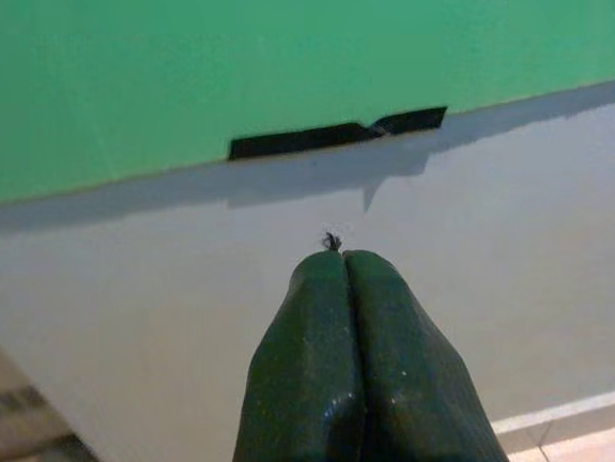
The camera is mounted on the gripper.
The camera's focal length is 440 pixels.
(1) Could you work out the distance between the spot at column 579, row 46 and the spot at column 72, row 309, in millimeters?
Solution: 475 millimeters
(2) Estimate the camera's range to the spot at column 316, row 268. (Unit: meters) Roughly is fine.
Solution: 0.08 meters
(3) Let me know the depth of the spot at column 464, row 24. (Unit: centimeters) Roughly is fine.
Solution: 30 centimeters
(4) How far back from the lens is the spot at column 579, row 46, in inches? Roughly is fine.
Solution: 13 inches
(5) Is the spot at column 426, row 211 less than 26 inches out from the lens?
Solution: Yep
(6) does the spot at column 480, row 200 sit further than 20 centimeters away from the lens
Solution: Yep
